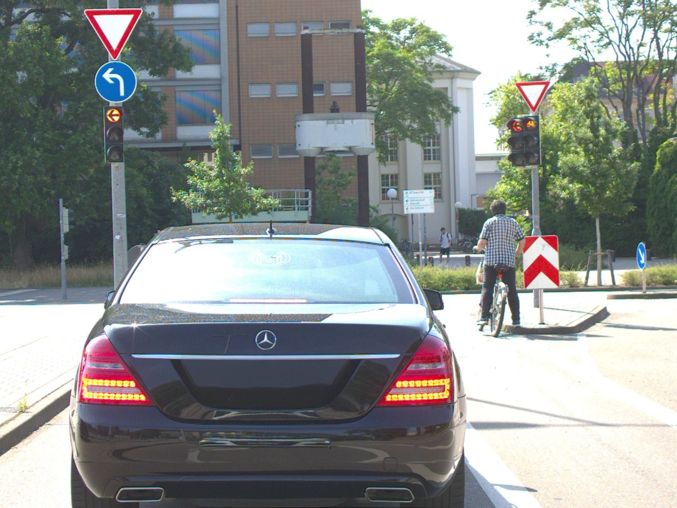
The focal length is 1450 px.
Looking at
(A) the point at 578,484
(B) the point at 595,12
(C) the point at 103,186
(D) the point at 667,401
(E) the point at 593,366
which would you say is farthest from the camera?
(B) the point at 595,12

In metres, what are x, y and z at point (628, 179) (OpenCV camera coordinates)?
(9.17, -2.33, 45.94)

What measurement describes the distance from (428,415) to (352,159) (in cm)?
6838

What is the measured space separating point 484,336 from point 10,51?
4103cm

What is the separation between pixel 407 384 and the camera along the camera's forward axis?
6.08m

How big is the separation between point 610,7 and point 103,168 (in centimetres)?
3120

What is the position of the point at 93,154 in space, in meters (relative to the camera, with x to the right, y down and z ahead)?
(-10.07, -4.07, 59.35)

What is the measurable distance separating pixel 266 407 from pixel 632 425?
19.6ft

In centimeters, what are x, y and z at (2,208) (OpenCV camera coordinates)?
(-1367, -182, 5872)

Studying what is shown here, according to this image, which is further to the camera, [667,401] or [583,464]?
[667,401]

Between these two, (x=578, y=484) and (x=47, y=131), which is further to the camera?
(x=47, y=131)

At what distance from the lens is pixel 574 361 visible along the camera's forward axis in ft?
54.2

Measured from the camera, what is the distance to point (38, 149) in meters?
59.2

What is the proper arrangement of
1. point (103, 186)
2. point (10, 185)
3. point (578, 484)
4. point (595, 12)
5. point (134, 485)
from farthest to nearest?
1. point (595, 12)
2. point (103, 186)
3. point (10, 185)
4. point (578, 484)
5. point (134, 485)

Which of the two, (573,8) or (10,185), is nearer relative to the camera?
(10,185)

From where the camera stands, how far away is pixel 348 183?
75.2m

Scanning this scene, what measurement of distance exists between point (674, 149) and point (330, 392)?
6584 cm

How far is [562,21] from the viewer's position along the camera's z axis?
76.6 m

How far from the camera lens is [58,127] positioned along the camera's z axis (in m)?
60.1

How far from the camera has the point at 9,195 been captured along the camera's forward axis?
5790cm

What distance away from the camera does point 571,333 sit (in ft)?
67.4

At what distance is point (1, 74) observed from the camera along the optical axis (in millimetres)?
57237

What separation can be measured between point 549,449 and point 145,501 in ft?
14.8
